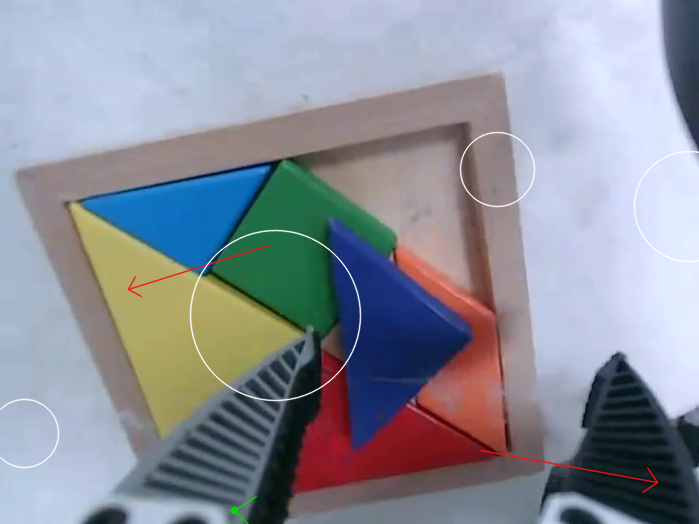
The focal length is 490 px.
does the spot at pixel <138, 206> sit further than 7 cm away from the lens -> yes
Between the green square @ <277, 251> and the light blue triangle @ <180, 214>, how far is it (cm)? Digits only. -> 2.6
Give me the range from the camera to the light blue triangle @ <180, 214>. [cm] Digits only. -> 12.5
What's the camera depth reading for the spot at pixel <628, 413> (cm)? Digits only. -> 9.6
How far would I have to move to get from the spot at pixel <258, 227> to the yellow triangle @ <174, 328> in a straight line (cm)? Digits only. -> 3.7
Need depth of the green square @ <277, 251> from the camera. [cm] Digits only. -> 12.8
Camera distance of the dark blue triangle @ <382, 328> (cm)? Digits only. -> 13.0
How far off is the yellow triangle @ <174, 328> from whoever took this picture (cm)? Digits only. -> 13.4
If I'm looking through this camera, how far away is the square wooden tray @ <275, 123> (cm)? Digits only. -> 12.0
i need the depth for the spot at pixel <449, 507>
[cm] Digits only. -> 16.5
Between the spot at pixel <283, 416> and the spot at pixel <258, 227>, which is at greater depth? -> spot at pixel <258, 227>
